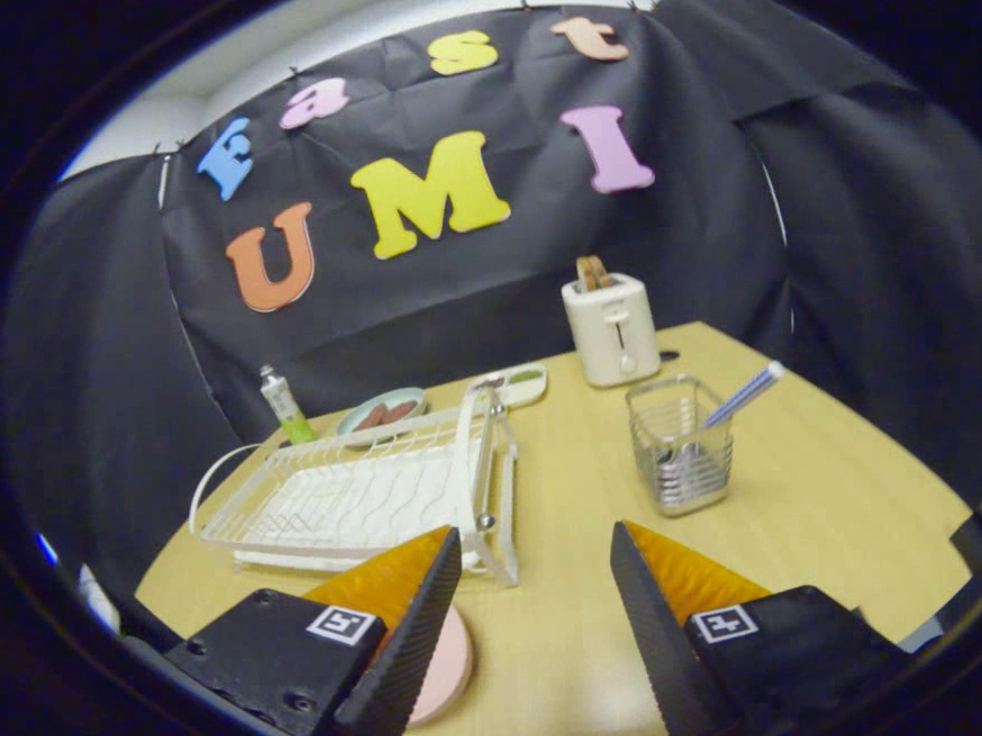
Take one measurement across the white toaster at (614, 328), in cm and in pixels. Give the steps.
Real span ≈ 12.1 cm
Edge pixels: (573, 338), (651, 320)
Span in the image = sqrt((651 - 573)^2 + (338 - 320)^2) = 80 px
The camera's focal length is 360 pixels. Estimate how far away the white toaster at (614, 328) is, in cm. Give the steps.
Depth = focal length * real span / span in the image = 360 * 12.1 / 80 = 54.5 cm
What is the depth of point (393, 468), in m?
0.465
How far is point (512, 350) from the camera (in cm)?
84.2
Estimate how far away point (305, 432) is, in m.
0.625
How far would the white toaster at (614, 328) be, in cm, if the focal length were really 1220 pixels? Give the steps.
Depth = focal length * real span / span in the image = 1220 * 12.1 / 80 = 184.5 cm
